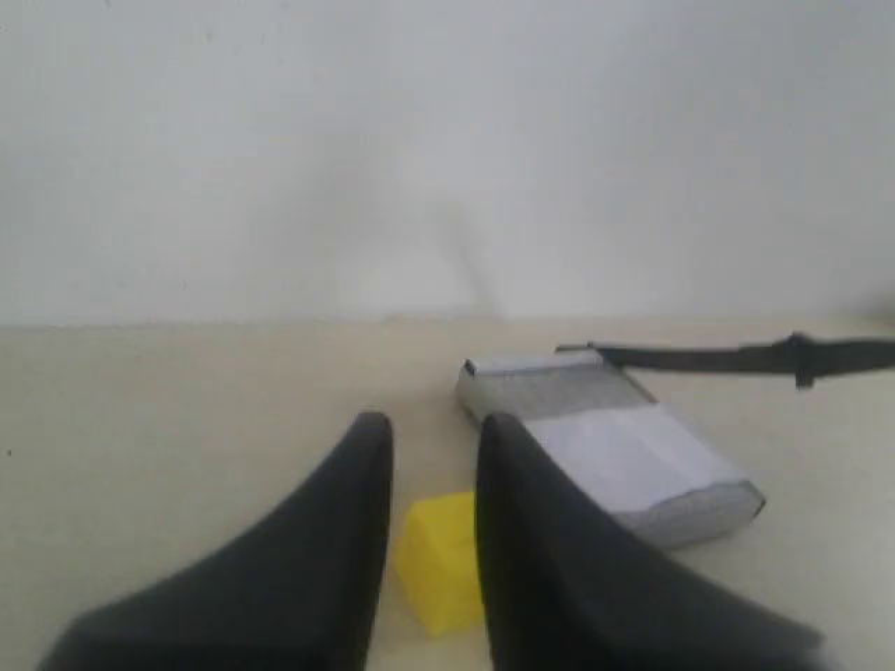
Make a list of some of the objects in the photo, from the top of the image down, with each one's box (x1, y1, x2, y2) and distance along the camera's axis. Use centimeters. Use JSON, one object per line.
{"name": "gray white box", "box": [456, 349, 765, 548], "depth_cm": 58.6}
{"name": "yellow block", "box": [394, 492, 484, 636], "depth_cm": 41.7}

